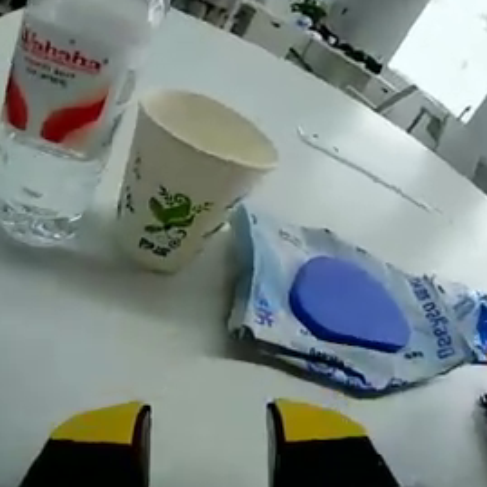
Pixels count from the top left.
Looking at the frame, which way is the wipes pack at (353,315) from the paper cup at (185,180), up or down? down
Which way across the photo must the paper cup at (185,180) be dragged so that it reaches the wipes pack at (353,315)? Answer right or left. right
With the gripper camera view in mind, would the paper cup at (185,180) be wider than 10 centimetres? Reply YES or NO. NO
